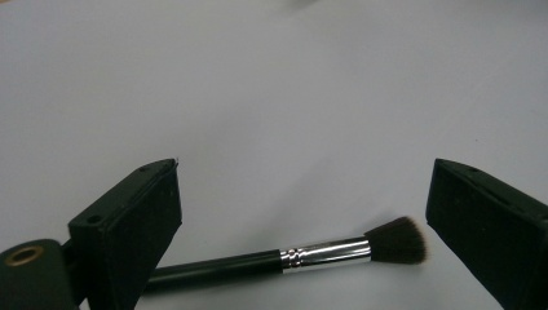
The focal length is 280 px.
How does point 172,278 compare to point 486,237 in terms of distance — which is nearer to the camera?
point 486,237

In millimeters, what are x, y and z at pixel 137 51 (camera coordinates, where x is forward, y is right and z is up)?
(251, -123, 94)

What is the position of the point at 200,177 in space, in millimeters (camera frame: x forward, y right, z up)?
(180, -47, -14)

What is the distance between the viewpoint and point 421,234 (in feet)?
0.509

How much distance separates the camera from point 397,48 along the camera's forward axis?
0.860 feet

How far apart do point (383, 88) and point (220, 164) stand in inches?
5.76

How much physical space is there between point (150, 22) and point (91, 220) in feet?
0.898

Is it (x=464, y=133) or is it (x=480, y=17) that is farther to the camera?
(x=480, y=17)

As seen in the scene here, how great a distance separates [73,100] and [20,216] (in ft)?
0.313

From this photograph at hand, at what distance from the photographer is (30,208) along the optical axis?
16.4 cm

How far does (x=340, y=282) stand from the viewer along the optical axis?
0.145 meters

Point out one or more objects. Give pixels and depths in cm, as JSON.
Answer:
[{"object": "brush", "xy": [284, 258], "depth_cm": 14.6}]

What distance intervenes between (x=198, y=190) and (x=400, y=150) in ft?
0.455

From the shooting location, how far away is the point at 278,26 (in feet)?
0.913

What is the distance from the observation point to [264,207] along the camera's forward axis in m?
0.169

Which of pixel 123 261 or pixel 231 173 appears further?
pixel 231 173

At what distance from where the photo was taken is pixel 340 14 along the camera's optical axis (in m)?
0.293

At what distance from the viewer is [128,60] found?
9.61 inches
